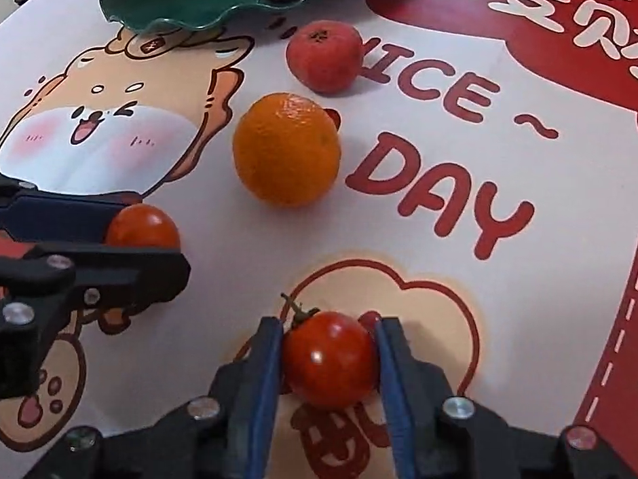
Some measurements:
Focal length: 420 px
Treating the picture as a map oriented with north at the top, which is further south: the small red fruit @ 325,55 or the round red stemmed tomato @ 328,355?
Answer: the round red stemmed tomato
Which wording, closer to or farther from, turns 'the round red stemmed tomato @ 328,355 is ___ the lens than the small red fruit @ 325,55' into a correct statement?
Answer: closer to
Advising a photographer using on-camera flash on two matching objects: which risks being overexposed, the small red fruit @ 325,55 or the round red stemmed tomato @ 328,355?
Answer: the round red stemmed tomato
